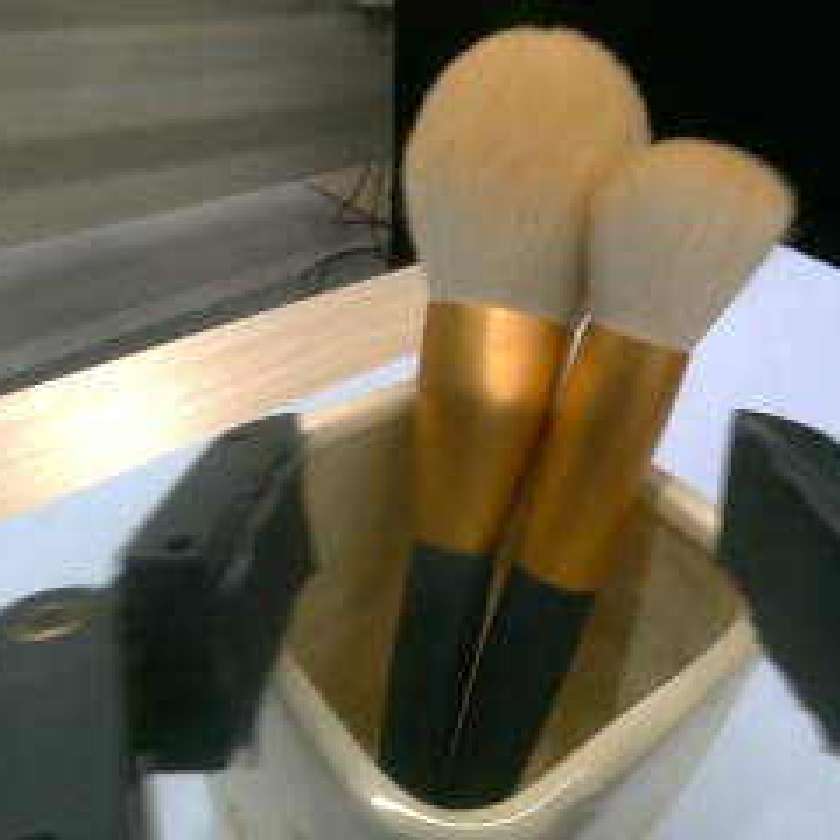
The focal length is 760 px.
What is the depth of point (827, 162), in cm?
87.2
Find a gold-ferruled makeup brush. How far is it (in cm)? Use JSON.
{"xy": [691, 215], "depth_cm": 11.6}
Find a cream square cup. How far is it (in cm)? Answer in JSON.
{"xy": [670, 652], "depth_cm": 14.5}
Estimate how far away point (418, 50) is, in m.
1.207
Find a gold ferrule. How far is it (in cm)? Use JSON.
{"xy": [495, 351], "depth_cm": 13.8}
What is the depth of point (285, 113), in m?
1.511
